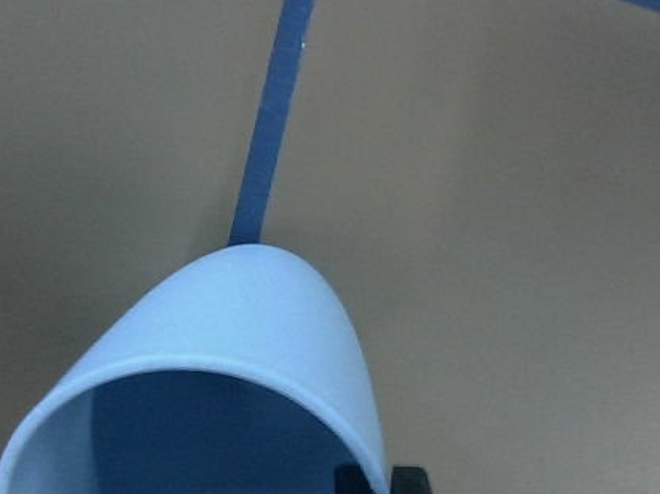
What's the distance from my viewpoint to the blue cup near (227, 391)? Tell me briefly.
Looks like 24.0 cm.
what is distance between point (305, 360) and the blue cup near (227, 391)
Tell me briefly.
About 9.5 cm.
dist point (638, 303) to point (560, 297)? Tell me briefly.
My estimate is 3.3 cm.
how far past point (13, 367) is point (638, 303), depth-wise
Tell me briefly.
4.7 cm more distance.
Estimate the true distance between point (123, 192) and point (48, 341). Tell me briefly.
Roughly 5.4 cm in a straight line.
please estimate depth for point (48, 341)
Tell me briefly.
Point (48, 341) sits about 23.7 cm away.
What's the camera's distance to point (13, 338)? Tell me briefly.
That's 23.4 cm.
